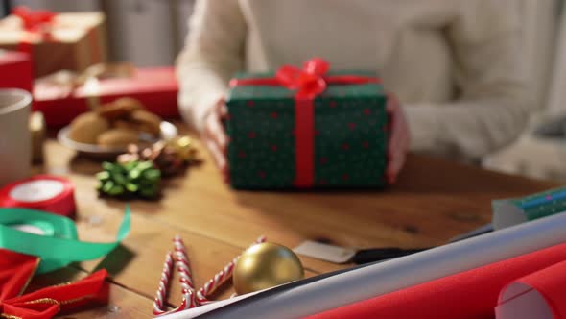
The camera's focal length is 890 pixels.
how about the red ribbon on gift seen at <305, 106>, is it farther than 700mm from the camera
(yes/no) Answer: Yes
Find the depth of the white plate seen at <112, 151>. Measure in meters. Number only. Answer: 1.195
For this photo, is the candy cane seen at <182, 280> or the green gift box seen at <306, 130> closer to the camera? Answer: candy cane
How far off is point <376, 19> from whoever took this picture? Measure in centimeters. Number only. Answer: 135.7
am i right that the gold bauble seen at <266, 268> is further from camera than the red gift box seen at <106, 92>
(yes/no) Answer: No
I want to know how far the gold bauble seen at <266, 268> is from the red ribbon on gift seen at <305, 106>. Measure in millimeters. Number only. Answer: 315
